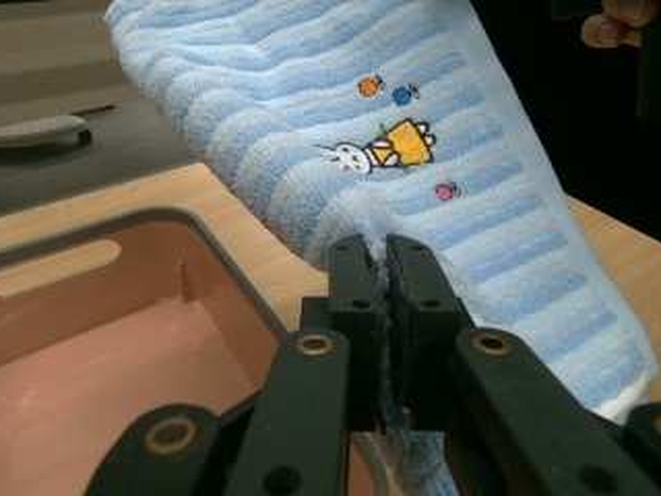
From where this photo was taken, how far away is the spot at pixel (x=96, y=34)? ~1228 millimetres
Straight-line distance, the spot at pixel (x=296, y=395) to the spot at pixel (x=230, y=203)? ~451 millimetres
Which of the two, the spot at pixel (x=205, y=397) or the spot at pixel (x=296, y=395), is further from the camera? the spot at pixel (x=205, y=397)
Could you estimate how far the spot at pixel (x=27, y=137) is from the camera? ~1626 millimetres
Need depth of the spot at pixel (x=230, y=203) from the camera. ~493 millimetres
